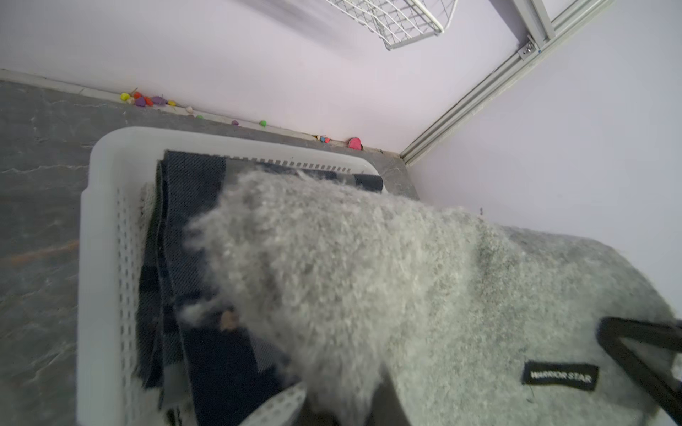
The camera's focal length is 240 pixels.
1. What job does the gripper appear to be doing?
Moving laundry at a basket
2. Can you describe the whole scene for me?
A fuzzy light grey piece of fabric is in the foreground, partly over a white plastic basket that has dark blue cloth in it. The basket sits on a grey floor with marble-like veins, next to pale walls. Small colourful objects lie along the foot of the wall, and part of a white wire rack shows at the top.
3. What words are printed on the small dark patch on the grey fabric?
WARRIOR STAR
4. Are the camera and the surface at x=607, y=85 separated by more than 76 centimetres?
Nope.
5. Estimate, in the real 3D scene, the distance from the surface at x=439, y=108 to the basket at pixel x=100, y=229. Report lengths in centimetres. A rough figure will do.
67
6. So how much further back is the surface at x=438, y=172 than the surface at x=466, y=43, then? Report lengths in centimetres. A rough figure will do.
21
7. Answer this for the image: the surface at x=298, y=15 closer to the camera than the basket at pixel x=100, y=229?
Nope.
